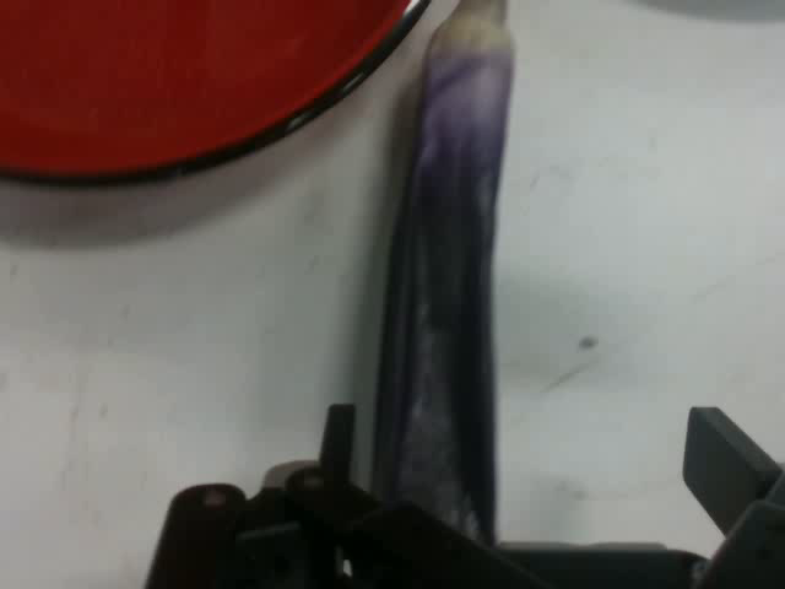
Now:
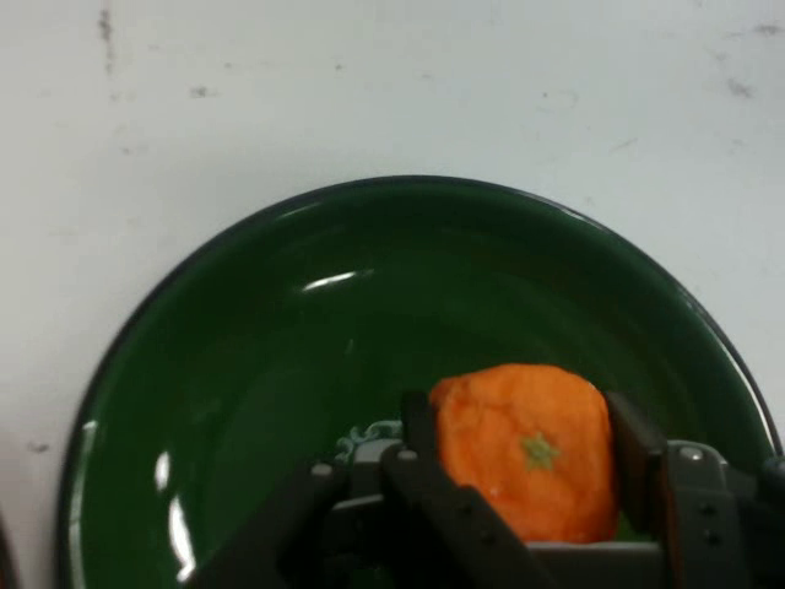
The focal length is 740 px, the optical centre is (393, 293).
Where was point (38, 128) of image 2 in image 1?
out of view
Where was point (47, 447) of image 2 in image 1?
out of view
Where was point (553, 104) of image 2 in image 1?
out of view
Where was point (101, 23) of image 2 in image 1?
out of view
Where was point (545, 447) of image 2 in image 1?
out of view
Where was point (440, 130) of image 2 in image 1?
out of view
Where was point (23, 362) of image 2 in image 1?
out of view
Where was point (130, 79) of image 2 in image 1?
out of view
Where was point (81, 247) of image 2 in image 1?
out of view
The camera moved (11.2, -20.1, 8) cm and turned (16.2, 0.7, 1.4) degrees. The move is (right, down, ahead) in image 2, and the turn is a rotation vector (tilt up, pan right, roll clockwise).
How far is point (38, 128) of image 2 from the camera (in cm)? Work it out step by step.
Match in image 1: out of view, so can't triangulate
Estimated depth ≈ 30.9 cm
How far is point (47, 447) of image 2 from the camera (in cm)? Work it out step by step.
Match in image 1: out of view, so can't triangulate
Estimated depth ≈ 25.8 cm
